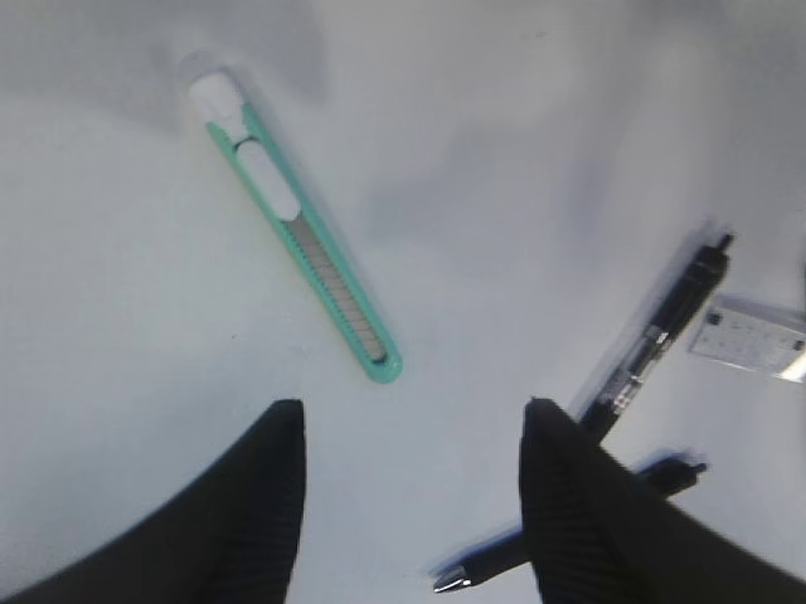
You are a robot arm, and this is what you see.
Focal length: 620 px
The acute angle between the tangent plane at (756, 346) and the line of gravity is 89 deg.
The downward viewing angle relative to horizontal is 63 deg.
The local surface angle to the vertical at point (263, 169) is 85 deg.
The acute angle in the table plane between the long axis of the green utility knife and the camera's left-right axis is 62 deg.
